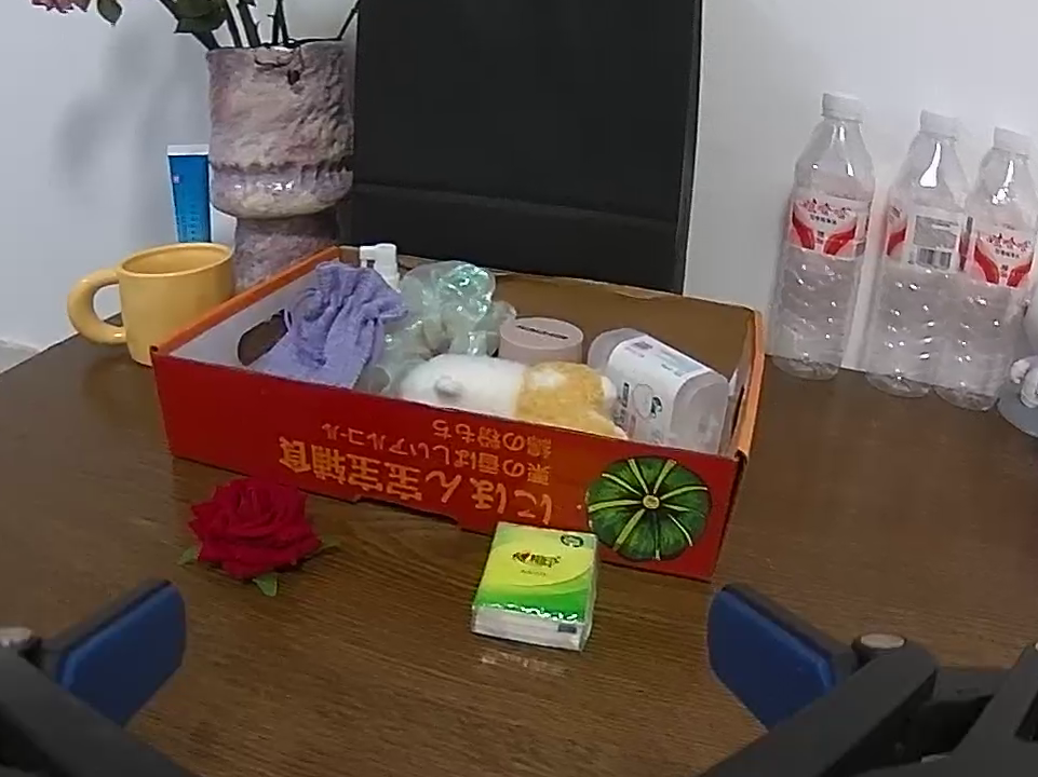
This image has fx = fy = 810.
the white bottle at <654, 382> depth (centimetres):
44.3
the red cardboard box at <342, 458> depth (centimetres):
41.9
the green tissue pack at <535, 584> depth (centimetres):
34.2
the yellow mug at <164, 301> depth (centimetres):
57.6
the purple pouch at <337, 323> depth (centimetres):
48.9
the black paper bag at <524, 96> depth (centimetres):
53.1
